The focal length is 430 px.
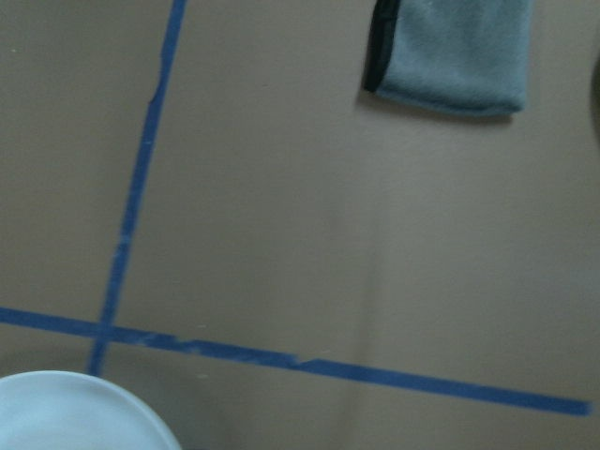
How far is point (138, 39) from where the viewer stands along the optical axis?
31.6 centimetres

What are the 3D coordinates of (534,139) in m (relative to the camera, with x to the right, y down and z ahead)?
(0.168, -0.061, 0.311)

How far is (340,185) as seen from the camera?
301mm

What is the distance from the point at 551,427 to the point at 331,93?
26.7cm

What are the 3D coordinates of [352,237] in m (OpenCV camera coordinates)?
(0.035, 0.010, 0.295)

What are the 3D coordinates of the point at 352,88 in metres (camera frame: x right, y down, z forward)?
(0.037, -0.098, 0.314)

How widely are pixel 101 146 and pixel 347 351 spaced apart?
0.716 ft

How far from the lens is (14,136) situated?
302 mm

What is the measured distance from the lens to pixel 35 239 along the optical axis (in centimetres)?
29.1

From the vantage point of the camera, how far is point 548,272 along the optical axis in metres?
0.295

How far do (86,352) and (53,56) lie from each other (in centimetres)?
21.1

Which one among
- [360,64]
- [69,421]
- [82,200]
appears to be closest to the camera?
[69,421]

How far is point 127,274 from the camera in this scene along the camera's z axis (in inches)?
11.34

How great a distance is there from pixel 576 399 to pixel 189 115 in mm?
322

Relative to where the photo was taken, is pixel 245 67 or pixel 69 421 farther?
pixel 245 67

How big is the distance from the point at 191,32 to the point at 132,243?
0.159 metres

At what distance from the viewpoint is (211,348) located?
28.1 cm

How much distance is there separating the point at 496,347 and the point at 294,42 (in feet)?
0.835

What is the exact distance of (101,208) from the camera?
29.5 centimetres

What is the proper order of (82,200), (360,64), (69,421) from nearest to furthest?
(69,421)
(82,200)
(360,64)

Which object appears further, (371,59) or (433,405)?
(371,59)

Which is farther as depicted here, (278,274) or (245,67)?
(245,67)

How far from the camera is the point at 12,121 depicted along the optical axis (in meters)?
0.304
